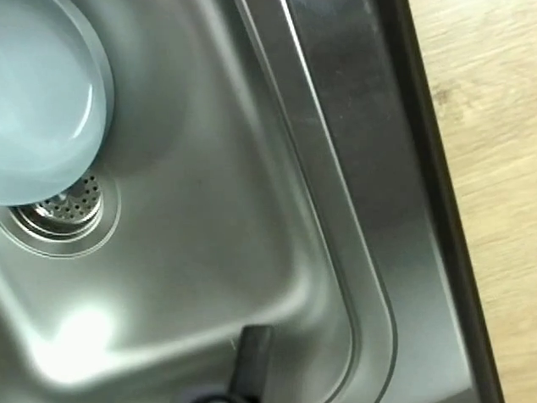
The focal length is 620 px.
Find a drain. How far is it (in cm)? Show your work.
Pixel: (62, 226)
Edges: (12, 238), (119, 201)
Size in the image = sqrt((119 - 12)^2 + (238 - 201)^2) = 113 px
True size ≈ 10.8 cm
Distance from the camera = focal length * true size / size in the image = 620 * 10.8 / 113 = 59.3 cm
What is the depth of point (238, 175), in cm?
54.2
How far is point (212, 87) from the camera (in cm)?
51.1
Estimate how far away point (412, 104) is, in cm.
39.7
